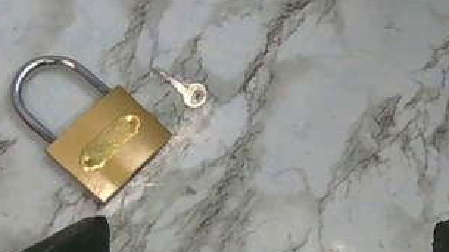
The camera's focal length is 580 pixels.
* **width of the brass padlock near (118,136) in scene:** 2.3 in
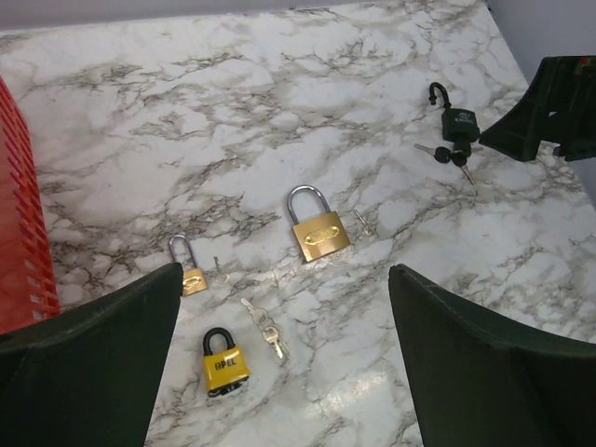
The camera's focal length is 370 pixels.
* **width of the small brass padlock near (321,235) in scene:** 2.5 in
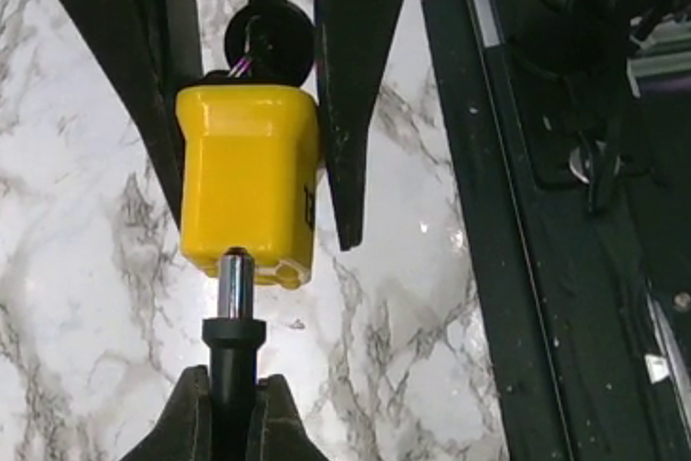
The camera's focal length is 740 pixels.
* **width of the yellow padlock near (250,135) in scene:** 1.1 in
